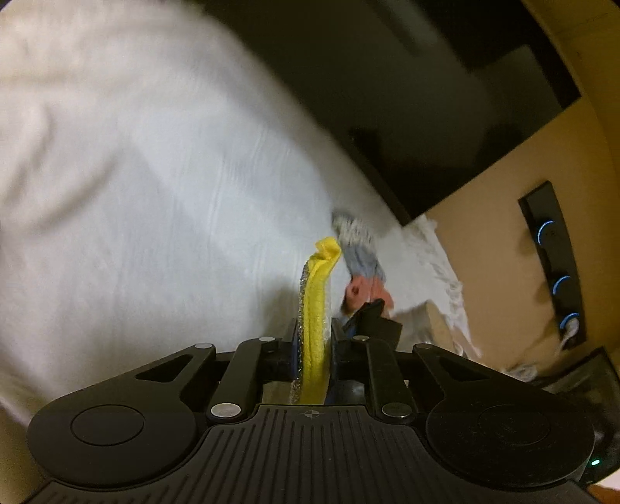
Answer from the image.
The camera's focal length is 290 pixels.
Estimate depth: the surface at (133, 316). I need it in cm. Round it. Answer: Approx. 12 centimetres
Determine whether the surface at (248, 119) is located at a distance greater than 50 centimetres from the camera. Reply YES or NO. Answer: NO
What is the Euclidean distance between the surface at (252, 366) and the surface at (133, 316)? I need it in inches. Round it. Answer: Approx. 3 inches
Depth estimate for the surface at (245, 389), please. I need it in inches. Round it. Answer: Approx. 3 inches
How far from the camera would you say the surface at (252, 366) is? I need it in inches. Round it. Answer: Approx. 3 inches
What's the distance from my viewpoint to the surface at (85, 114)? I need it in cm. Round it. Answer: Approx. 13 centimetres
